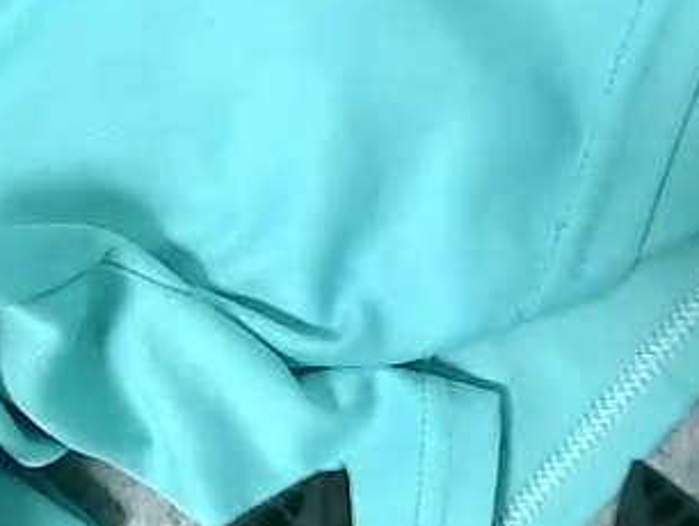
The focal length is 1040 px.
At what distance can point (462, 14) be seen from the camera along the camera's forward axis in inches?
7.84

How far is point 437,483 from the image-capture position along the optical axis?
0.728 ft

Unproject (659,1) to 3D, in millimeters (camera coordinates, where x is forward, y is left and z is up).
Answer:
(196, -58, 49)

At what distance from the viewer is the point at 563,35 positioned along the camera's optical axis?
0.200 metres

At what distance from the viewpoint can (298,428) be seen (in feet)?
0.718

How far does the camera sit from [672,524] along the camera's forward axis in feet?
0.366

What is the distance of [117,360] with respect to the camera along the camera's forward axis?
0.724 feet

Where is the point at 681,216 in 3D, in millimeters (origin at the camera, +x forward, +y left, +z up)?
(205, -66, 9)

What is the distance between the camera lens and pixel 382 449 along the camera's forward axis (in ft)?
0.728

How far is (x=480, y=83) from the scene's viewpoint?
7.88 inches

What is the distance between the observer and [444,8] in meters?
0.199
